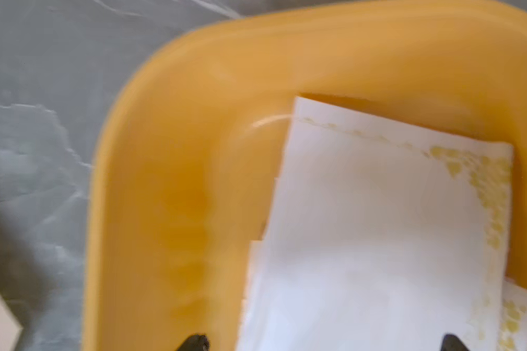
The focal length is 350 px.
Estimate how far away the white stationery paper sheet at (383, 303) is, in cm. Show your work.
Actual size: about 9.7 cm
Opposite edges: (256, 271), (498, 333)
Size in the image = sqrt((498 - 256)^2 + (333 - 271)^2) = 250 px
Distance from the camera = focal length * actual size / size in the image = 350 * 9.7 / 250 = 13.6 cm
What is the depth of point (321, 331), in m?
0.14
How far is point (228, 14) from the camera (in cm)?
20.4
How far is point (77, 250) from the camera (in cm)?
20.3
